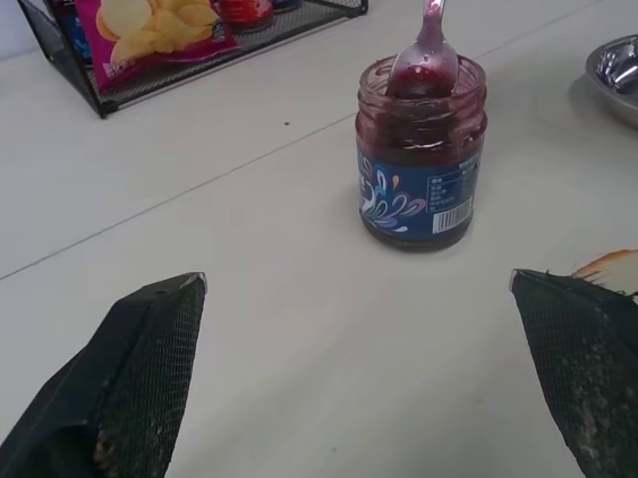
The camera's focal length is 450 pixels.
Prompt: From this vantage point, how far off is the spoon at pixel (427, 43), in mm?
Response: 181 mm.

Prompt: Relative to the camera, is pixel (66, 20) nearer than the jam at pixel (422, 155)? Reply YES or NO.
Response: NO.

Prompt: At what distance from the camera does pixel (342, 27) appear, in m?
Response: 0.465 m.

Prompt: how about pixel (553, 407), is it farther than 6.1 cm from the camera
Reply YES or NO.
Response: YES.

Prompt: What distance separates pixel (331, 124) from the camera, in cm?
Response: 32.4 cm.

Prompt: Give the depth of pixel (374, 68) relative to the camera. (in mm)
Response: 197 mm.

